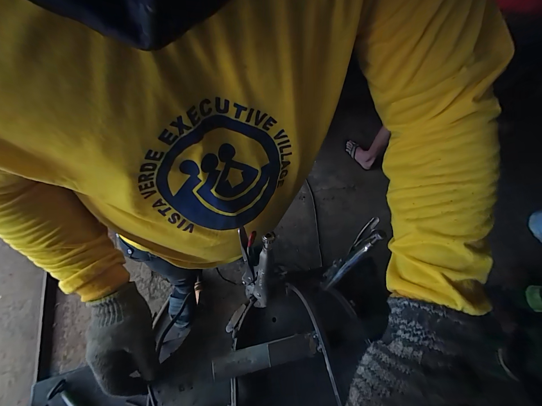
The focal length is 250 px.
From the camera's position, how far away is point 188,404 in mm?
357

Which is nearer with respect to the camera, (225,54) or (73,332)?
(225,54)

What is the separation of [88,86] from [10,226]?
24.8 centimetres

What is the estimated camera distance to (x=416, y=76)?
0.216 m

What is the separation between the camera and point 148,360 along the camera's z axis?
338mm

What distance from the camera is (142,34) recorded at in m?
0.135

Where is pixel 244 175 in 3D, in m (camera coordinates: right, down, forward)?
(-0.031, -0.032, 0.283)

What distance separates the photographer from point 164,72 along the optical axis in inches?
6.67

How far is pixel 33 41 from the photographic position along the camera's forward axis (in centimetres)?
13.3

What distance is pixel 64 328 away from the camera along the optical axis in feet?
3.369

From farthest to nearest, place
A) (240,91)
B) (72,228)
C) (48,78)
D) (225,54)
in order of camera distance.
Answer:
1. (72,228)
2. (240,91)
3. (225,54)
4. (48,78)

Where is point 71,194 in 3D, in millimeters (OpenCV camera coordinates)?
(-255, -11, 313)

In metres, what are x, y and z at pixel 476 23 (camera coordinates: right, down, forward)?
(0.161, -0.141, 0.193)

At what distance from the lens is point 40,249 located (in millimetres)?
301

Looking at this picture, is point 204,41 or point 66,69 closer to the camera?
point 66,69

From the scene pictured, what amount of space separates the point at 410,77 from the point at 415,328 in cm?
21.3

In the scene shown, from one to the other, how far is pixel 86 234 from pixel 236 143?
24.6 cm

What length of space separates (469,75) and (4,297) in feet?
5.357

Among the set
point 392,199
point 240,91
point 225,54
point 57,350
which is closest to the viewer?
point 225,54

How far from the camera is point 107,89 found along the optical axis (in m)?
0.161

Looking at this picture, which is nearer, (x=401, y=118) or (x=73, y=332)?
(x=401, y=118)

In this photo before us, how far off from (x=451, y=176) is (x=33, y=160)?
35.0 centimetres

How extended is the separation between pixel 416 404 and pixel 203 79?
28.1 centimetres
